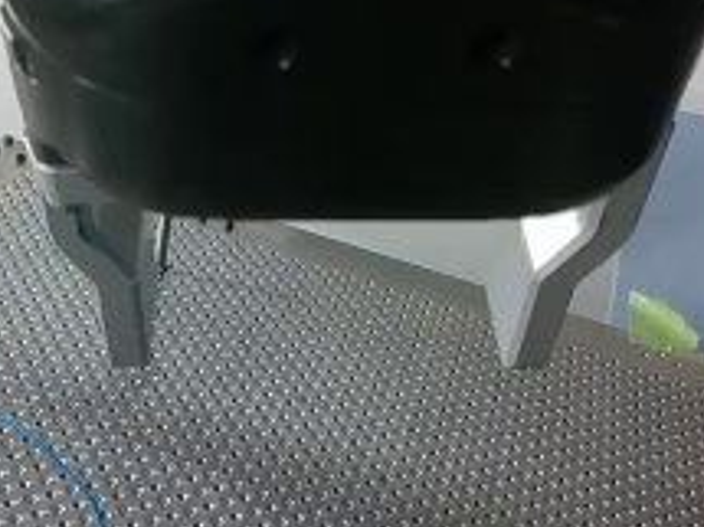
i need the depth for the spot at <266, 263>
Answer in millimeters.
979
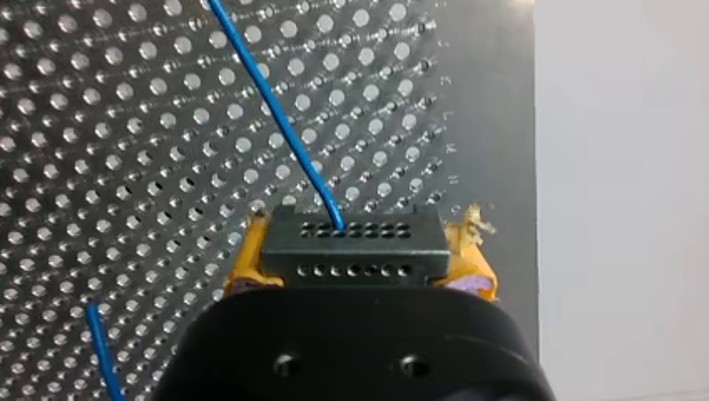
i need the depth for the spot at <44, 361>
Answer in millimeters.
368
